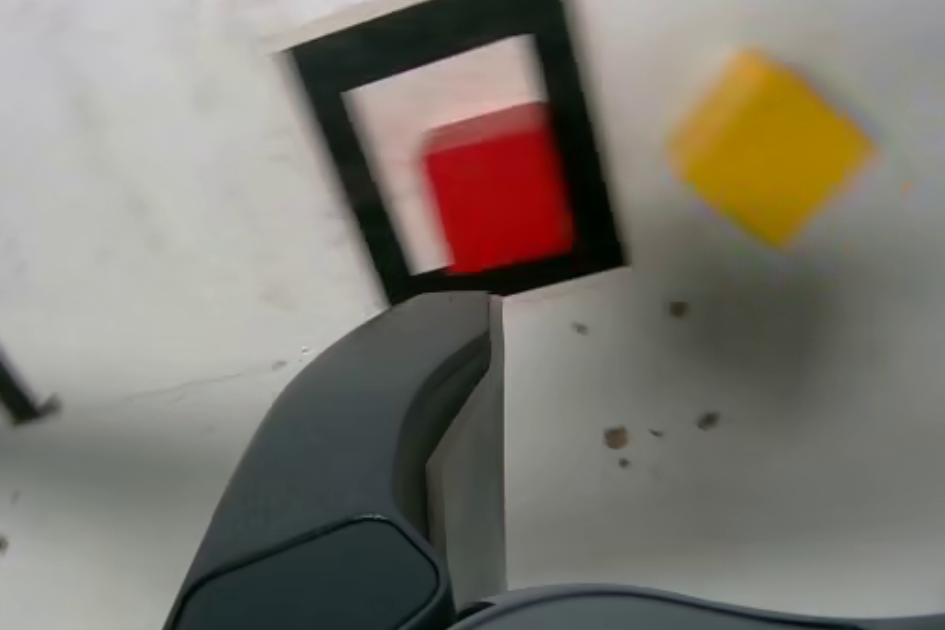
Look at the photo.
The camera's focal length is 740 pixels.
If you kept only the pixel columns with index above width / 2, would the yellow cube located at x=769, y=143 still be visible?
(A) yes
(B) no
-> A
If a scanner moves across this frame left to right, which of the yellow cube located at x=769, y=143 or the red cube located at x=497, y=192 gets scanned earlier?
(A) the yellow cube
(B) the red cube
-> B
